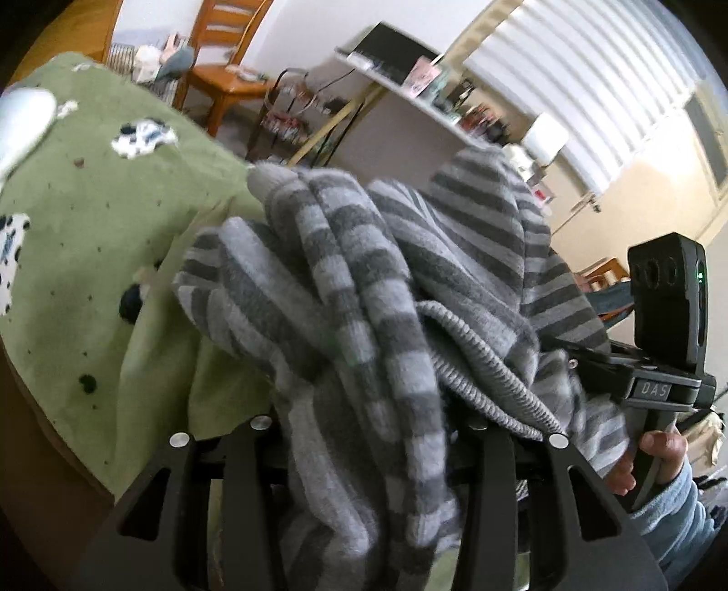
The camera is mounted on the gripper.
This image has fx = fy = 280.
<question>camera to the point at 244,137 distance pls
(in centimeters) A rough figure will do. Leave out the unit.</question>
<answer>127</answer>
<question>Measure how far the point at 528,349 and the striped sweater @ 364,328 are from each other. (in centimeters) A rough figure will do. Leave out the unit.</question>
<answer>6</answer>
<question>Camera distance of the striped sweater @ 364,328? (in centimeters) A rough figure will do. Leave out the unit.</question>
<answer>7</answer>
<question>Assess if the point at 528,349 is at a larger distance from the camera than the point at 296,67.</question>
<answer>No.</answer>
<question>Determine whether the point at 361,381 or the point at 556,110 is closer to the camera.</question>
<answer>point at 361,381</answer>
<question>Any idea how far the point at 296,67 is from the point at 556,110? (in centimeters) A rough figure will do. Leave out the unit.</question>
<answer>138</answer>
